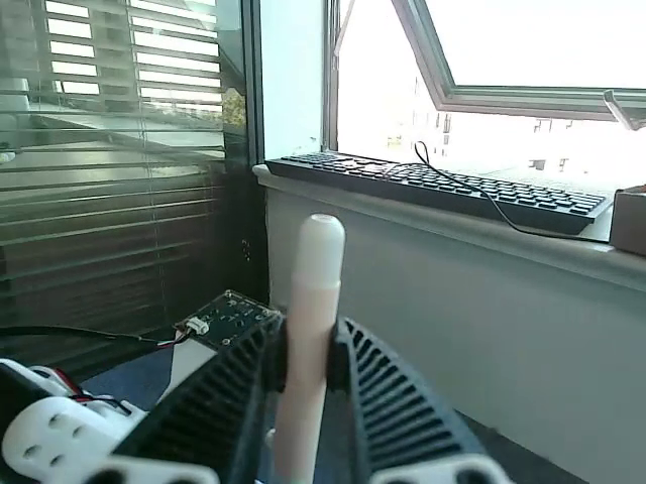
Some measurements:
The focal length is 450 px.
I'd like to know which is nearer the camera: the black keyboard at (444, 186) or the stick at (315, 273). Answer in a sentence.
Answer: The stick is closest.
I'd like to know which is nearer the camera: the spot at (583, 213) or the spot at (242, 268). Answer in a sentence.
Answer: The spot at (583, 213) is closest.
I'd like to know which is nearer the camera: the spot at (338, 49) or the spot at (393, 442). Answer in a sentence.
Answer: The spot at (393, 442) is closest.
I'd like to know which is nearer the camera: the spot at (204, 464) or the spot at (563, 32). Answer in a sentence.
Answer: The spot at (204, 464) is closest.
What depth would a depth sensor at the camera report for the spot at (515, 71)? Round it. Answer in a sentence.
Answer: I'd estimate 89 cm.
Measure the straight-line distance from the spot at (242, 268) to the black keyboard at (444, 186). Round it. Tell me briefly.
Answer: Just about 46 cm.
Measure the spot at (563, 32) to the stick at (315, 273), straight line. Round it. Tell me briefly.
Answer: roughly 85 cm
